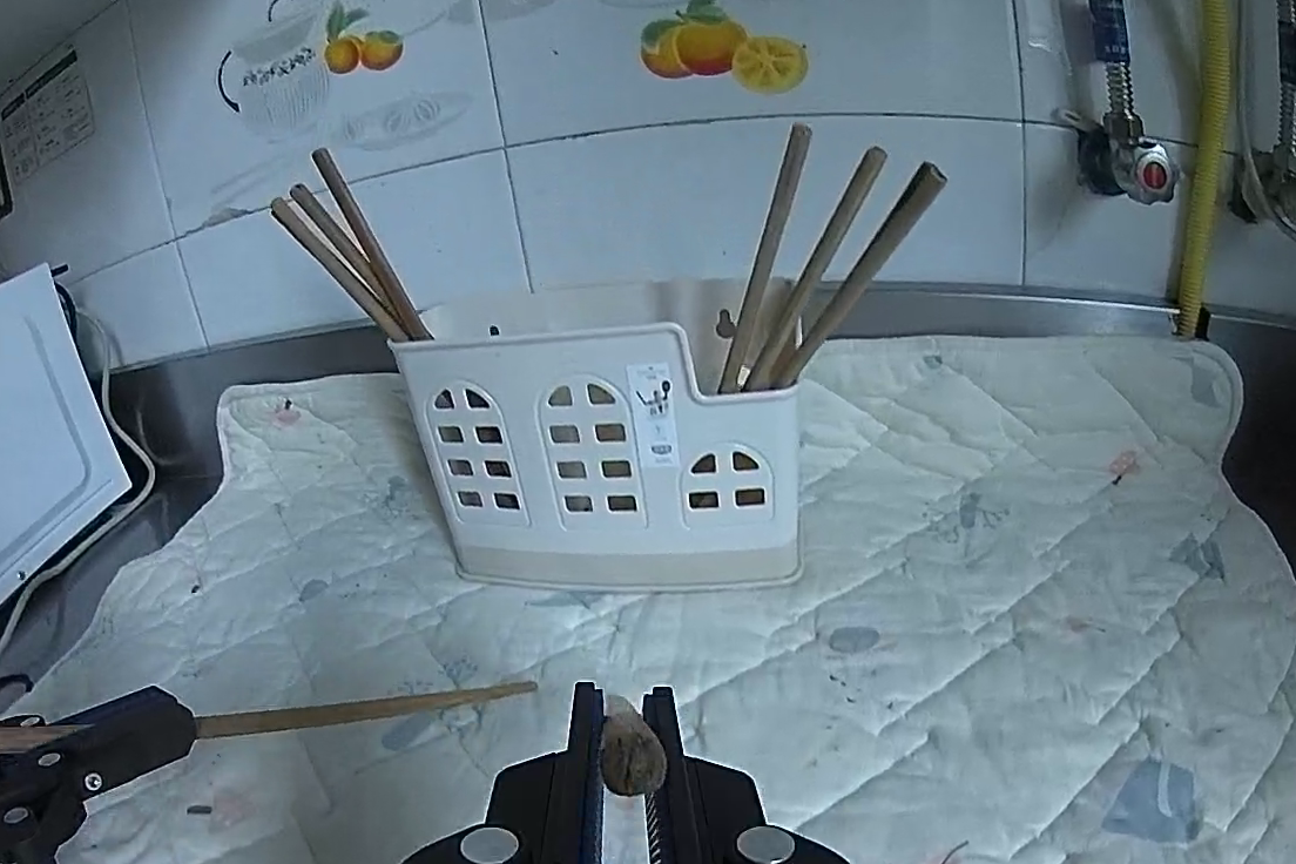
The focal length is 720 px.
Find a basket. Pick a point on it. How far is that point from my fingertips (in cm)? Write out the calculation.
Where the fingertips would meet: pixel (618, 724), depth ≈ 12.9 cm
Basket: pixel (579, 440), depth ≈ 33.7 cm
Ahead = object depth − fingertip depth = 33.7 − 12.9 = 20.8 cm
Right of the fingertips ≈ -1.7 cm
Down from the fingertips ≈ -7.6 cm
Straight-line distance = √(ahead² + right² + down²) = √(20.8² + (-1.7)² + (-7.6)²) = 22.2 cm
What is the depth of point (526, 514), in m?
0.372
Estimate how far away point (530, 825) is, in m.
0.088
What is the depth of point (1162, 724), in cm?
23.4
